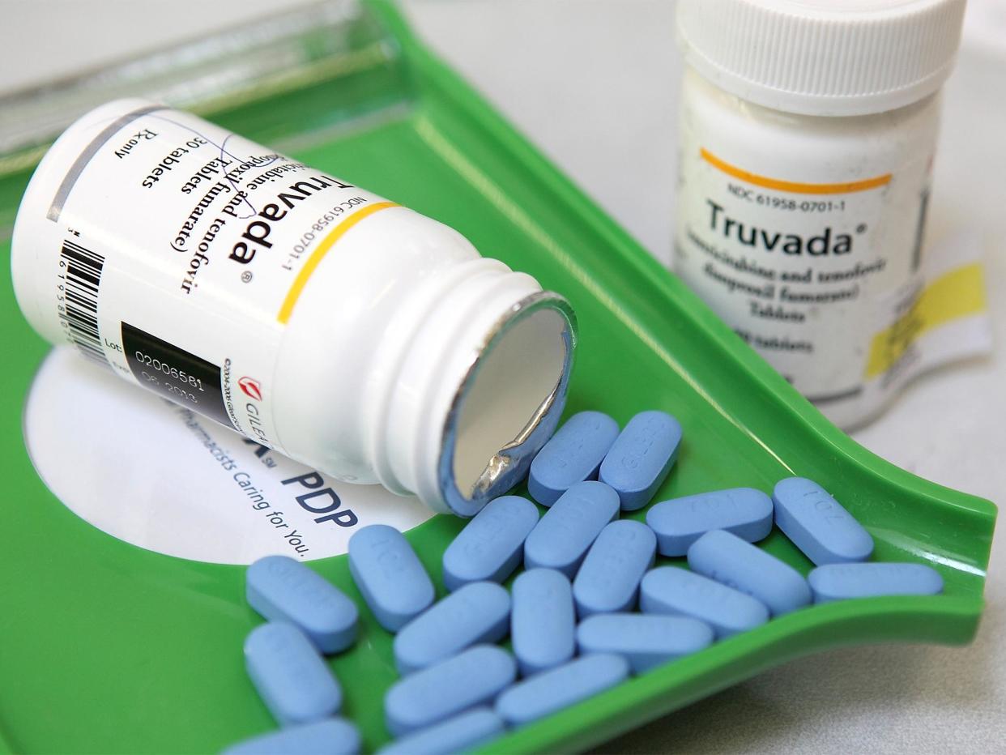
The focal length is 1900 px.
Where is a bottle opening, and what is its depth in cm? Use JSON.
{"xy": [510, 402], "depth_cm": 27.1}
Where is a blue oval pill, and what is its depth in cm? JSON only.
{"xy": [643, 637], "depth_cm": 24.6}
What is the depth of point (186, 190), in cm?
26.5
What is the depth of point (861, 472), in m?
0.268
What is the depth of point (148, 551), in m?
0.269
